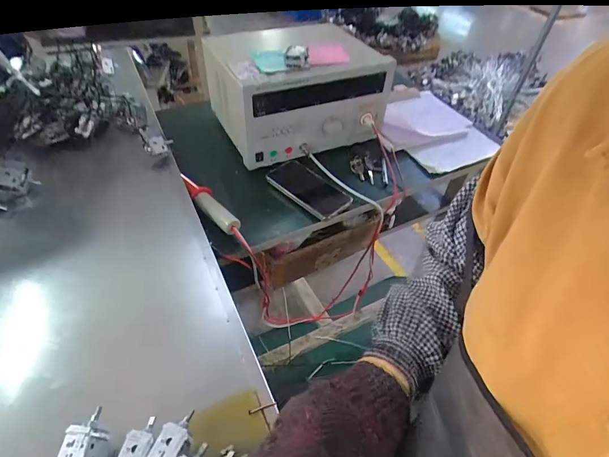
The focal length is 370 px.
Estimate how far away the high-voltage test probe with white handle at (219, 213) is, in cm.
63.4
